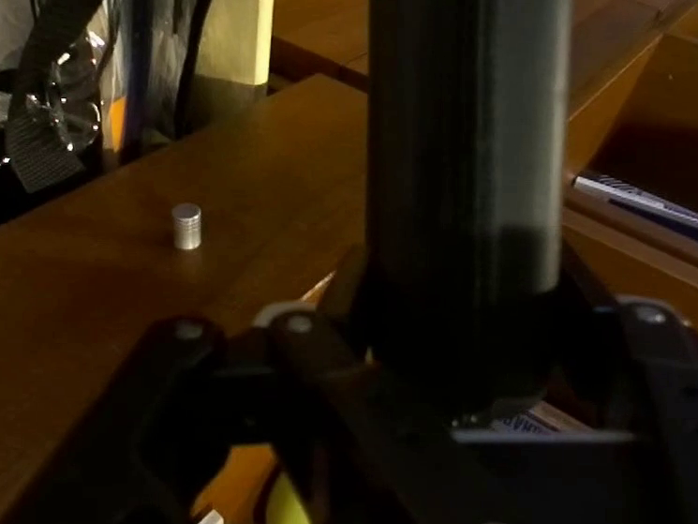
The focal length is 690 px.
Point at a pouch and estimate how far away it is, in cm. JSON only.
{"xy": [467, 97], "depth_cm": 13.2}
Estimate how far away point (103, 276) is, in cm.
27.0
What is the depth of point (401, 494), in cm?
7.6
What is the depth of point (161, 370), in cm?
10.8
